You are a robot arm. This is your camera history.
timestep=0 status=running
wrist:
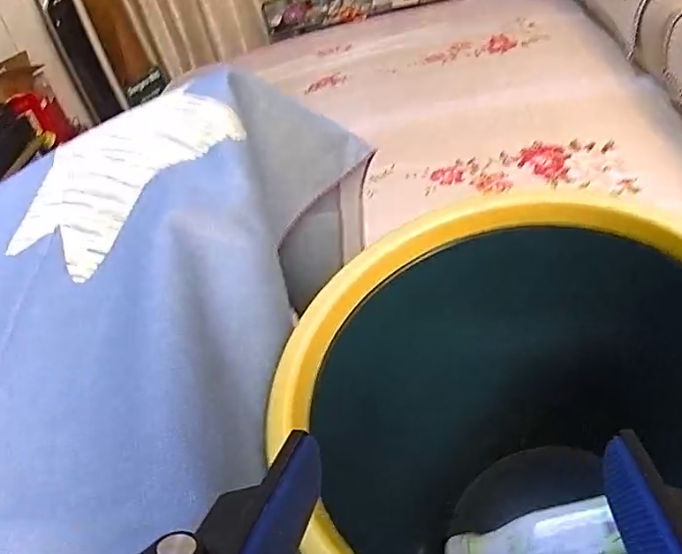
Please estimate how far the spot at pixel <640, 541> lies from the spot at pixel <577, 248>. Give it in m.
It comes to 0.220 m.
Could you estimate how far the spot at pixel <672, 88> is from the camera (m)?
1.014 m, roughly.
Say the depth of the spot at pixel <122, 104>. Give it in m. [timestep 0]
Depth: 2.427 m.
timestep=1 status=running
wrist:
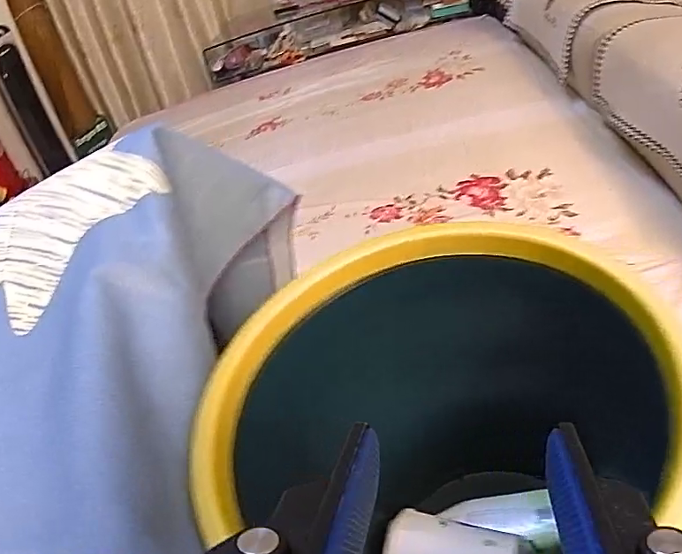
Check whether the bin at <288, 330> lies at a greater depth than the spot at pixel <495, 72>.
no
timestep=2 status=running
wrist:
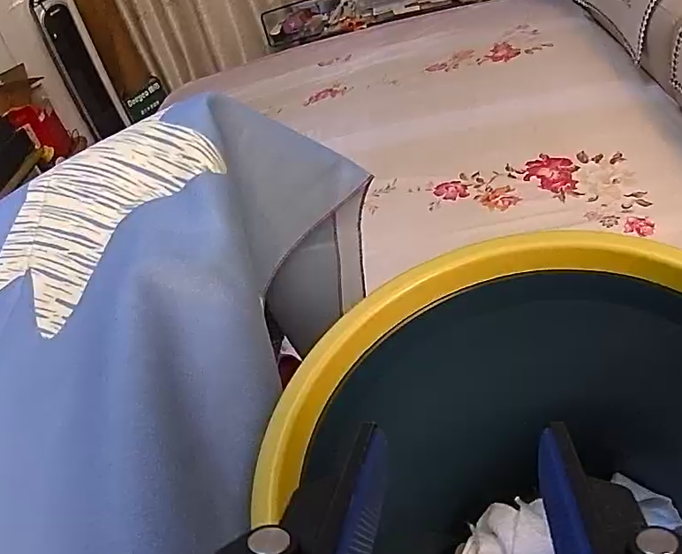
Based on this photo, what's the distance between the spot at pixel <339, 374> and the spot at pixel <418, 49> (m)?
Looks like 1.771 m.
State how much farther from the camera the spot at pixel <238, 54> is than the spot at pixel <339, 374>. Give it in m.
Something like 2.378 m.
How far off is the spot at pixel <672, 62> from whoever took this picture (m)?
It's roughly 0.970 m from the lens.
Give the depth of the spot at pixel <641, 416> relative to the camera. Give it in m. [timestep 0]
The spot at pixel <641, 416> sits about 0.303 m away.
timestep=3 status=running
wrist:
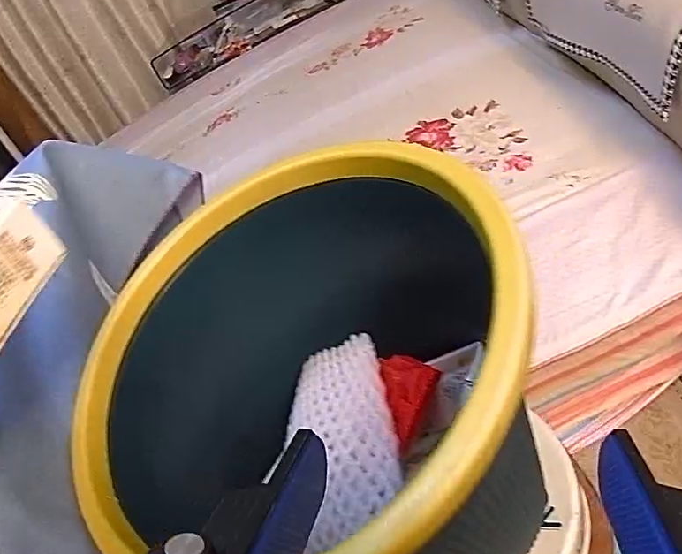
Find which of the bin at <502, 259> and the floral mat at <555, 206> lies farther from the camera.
The floral mat is the more distant one.
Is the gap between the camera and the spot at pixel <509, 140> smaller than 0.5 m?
no
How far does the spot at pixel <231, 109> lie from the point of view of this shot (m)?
It's 1.815 m away.
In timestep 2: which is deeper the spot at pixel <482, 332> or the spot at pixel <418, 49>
The spot at pixel <418, 49>, by depth.
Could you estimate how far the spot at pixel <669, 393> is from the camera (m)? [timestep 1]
0.197 m.
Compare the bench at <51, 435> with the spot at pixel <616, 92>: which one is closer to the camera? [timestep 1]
It looks like the bench at <51, 435> is nearer.
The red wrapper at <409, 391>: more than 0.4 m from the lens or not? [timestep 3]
no
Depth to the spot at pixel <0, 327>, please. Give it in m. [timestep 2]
Its depth is about 0.284 m.
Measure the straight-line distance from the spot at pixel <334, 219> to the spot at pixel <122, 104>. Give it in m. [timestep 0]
They're about 2.350 m apart.
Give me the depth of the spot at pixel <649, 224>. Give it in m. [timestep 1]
Approximately 0.906 m.
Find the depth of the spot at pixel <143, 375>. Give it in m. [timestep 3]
About 0.294 m from the camera.
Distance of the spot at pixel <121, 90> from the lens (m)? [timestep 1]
The depth is 2.649 m.
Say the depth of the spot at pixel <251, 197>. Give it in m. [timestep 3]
0.308 m or so.
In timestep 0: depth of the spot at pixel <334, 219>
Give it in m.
0.500 m or so.
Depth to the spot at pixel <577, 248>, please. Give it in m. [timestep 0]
0.275 m.
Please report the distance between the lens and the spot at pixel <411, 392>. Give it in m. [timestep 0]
About 0.315 m from the camera.
